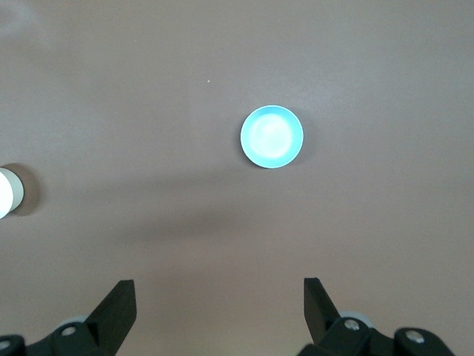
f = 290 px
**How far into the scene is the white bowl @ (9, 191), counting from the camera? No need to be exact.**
Approx. 0.57 metres.

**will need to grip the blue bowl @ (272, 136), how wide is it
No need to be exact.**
Approx. 0.13 metres.

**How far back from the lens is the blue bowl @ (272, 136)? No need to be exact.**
Approx. 0.59 metres.

